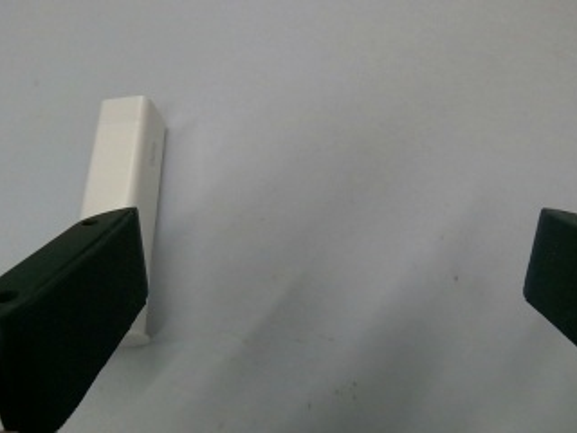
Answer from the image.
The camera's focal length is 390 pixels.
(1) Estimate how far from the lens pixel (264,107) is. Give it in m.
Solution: 0.168 m
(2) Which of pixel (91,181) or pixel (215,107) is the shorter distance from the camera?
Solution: Pixel (91,181)
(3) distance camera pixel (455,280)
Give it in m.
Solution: 0.132 m
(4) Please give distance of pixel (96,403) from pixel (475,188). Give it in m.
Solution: 0.152 m
